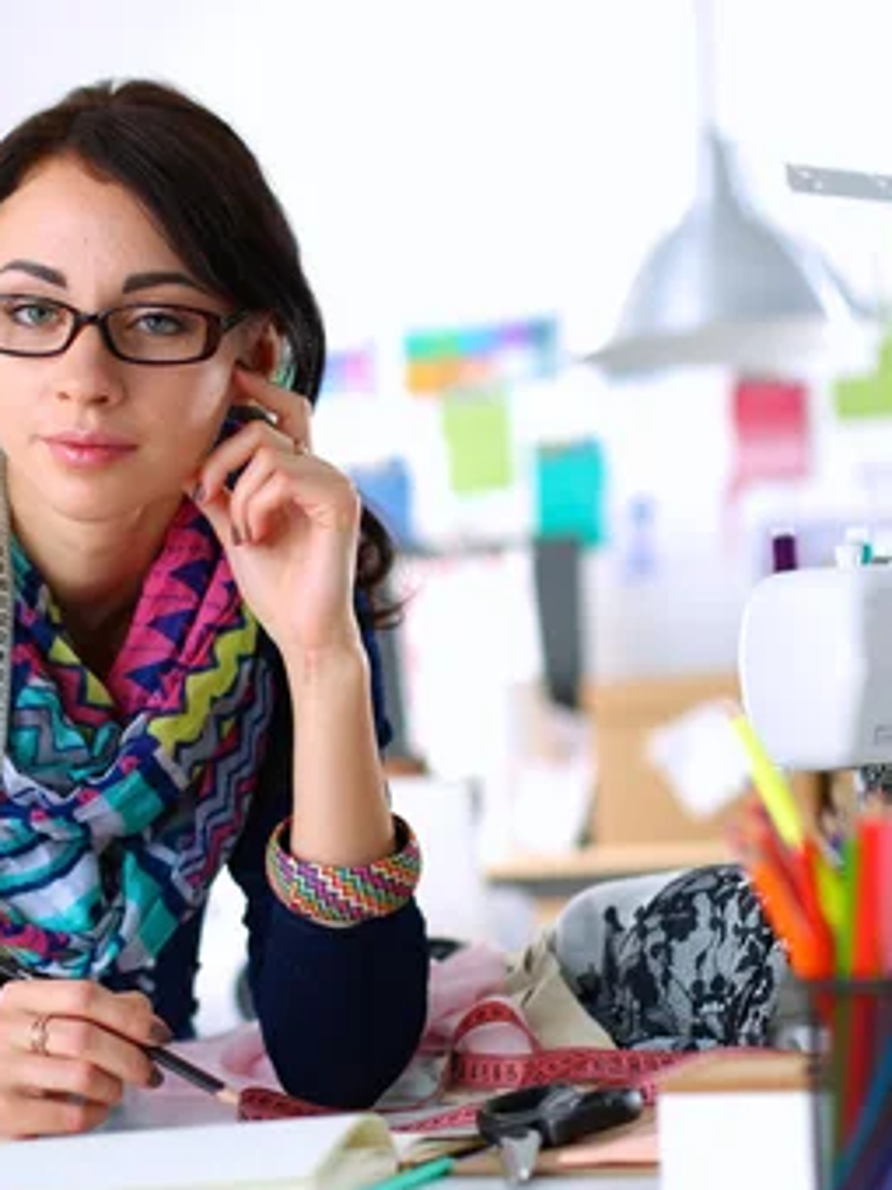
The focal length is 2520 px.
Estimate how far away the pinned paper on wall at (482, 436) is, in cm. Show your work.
Edges: (474, 389), (481, 496)
Real size across the line of sight ≈ 21.4 cm
Apparent size = √((481 - 474)² + (496 - 389)²) = 107 px
Distance = focal length × real size / apparent size = 2520 × 21.4 / 107 = 504.0 cm
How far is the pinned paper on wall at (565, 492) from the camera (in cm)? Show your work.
Edges: (584, 438), (584, 545)
Real size across the line of sight ≈ 21.1 cm
Apparent size = 545 - 438 = 107 px
Distance = focal length × real size / apparent size = 2520 × 21.1 / 107 = 496.9 cm
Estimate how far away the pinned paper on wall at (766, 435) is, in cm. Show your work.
Edges: (771, 376), (771, 485)
Real size across the line of sight ≈ 20.8 cm
Apparent size = 485 - 376 = 109 px
Distance = focal length × real size / apparent size = 2520 × 20.8 / 109 = 480.9 cm
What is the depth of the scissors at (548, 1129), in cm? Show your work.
Edges: (503, 1167), (640, 1090)
Real size across the line of sight ≈ 8.0 cm
Apparent size = √((640 - 503)² + (1167 - 1090)²) = 157 px
Distance = focal length × real size / apparent size = 2520 × 8.0 / 157 = 128.4 cm
